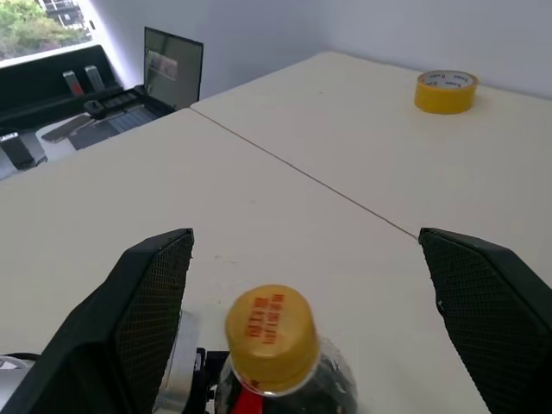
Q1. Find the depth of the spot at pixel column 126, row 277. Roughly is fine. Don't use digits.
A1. seven centimetres

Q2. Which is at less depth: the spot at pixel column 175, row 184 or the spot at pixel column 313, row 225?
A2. the spot at pixel column 313, row 225

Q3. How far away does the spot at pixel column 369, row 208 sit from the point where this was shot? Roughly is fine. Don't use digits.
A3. thirty-seven centimetres

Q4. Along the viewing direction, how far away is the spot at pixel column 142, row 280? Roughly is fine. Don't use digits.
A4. seven centimetres

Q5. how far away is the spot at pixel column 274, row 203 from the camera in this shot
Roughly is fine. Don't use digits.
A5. forty centimetres

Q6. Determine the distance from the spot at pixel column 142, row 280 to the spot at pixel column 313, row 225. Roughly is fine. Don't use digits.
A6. thirty centimetres

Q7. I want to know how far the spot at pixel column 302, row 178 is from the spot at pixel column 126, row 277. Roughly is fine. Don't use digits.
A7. thirty-seven centimetres

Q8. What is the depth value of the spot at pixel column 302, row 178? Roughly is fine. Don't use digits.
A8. forty-three centimetres

